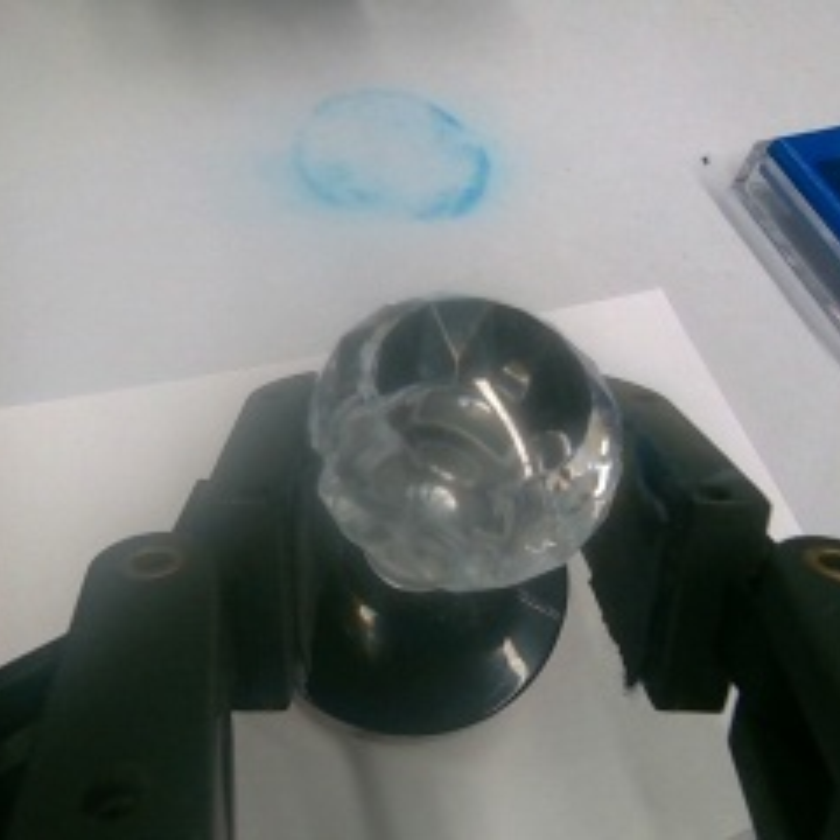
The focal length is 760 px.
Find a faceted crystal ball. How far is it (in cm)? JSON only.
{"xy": [463, 404], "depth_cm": 8.3}
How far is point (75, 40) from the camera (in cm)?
19.8
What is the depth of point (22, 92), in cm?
18.7
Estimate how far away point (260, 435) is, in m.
0.09
